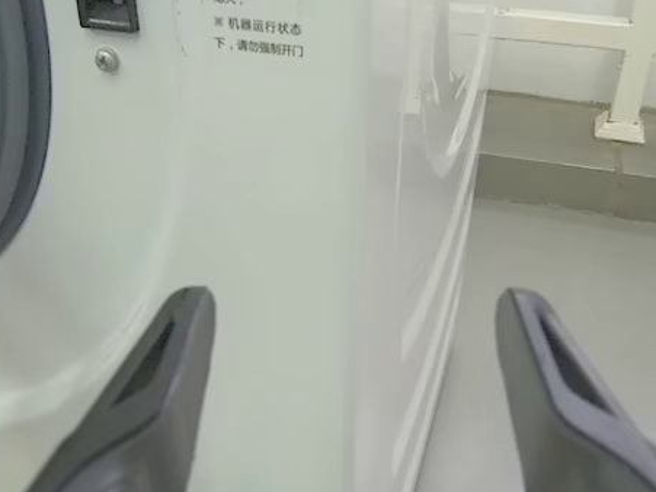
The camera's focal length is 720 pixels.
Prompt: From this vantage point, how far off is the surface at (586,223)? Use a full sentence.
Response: The distance from the camera to the surface at (586,223) is 107.2 centimeters.

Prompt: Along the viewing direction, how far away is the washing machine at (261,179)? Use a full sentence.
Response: The distance from the camera to the washing machine at (261,179) is 24.6 centimeters.

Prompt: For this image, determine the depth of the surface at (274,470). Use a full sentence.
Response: Along the camera's viewing axis, the surface at (274,470) is 32.7 centimeters out.

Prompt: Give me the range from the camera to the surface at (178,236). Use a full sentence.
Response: The distance between the lens and the surface at (178,236) is 27.3 centimeters.

